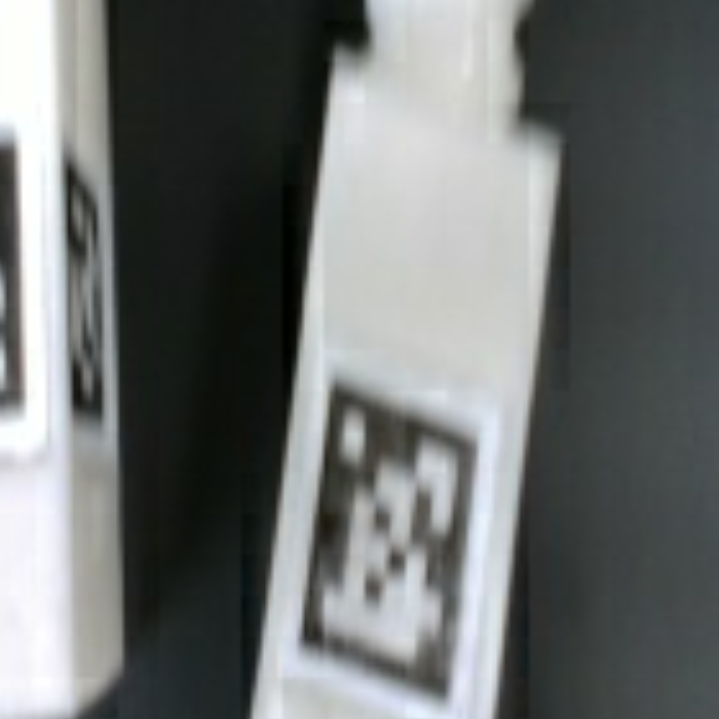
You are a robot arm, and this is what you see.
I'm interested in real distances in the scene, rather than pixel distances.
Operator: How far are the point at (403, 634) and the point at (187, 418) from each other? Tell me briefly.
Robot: Approximately 48 mm.
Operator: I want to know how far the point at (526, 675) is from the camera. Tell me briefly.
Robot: 137 mm from the camera.
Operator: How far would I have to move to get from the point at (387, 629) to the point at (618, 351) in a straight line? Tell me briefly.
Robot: Around 59 mm, point to point.
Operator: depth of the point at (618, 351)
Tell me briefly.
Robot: 142 mm or so.
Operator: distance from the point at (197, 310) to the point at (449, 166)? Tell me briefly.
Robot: Roughly 48 mm.
